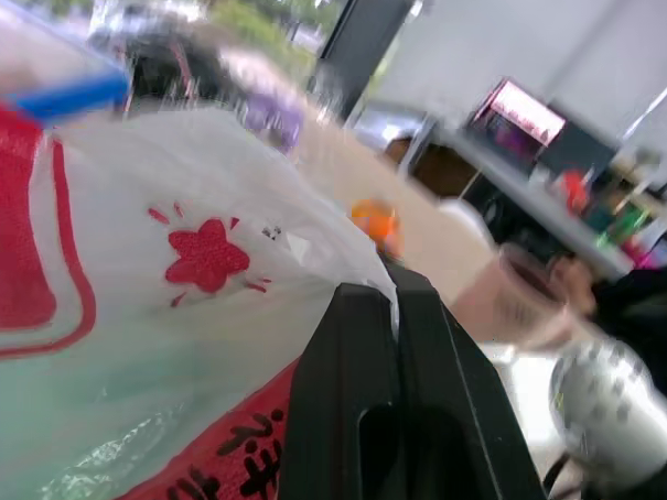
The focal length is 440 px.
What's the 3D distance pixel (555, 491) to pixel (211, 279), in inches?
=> 12.5 in.
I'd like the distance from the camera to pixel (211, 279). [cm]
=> 11.8 cm.
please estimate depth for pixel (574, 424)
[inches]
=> 9.8 in.
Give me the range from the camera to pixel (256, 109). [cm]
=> 54.0 cm.
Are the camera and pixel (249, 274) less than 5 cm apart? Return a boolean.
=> False
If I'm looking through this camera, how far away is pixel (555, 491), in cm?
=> 30.8 cm.
